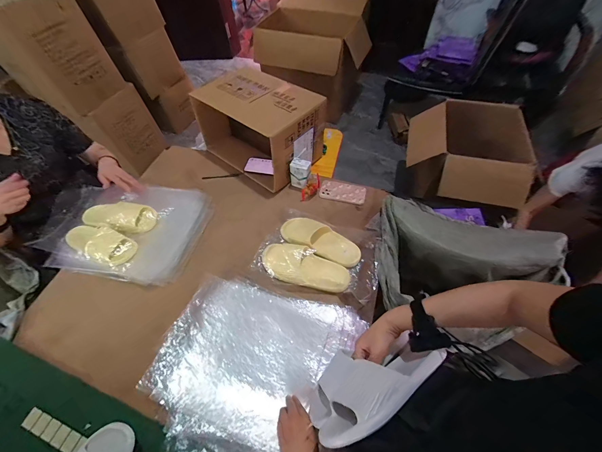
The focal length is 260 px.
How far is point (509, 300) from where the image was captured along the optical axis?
0.369m

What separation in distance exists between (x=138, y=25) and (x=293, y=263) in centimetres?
173.6

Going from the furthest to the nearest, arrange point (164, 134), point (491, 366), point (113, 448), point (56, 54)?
point (164, 134), point (56, 54), point (491, 366), point (113, 448)

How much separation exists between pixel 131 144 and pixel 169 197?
1094 mm

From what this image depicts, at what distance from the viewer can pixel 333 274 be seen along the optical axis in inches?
29.34

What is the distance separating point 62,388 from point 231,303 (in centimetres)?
44.5

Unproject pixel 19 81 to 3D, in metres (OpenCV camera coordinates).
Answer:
(-1.460, -0.748, 1.327)

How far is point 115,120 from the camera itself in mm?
1540

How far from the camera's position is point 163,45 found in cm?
159.1

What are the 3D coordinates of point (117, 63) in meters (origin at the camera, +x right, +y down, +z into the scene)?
(-1.034, -0.917, 1.447)

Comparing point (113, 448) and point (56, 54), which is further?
point (56, 54)

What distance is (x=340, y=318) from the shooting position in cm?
65.5

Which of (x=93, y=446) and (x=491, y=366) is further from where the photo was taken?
(x=491, y=366)

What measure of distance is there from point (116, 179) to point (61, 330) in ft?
1.546

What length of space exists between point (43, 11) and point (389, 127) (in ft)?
6.156

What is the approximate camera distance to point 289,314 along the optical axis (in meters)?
0.663

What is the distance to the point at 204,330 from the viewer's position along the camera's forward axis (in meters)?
0.653

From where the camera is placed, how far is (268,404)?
1.871 feet

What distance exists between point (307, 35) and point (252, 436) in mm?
1840

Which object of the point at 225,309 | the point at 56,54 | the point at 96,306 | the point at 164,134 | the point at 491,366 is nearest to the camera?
the point at 225,309

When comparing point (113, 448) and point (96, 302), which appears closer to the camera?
point (113, 448)

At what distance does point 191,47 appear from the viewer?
2.307 m

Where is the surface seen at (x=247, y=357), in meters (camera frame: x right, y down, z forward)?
(-0.130, 0.320, 0.624)
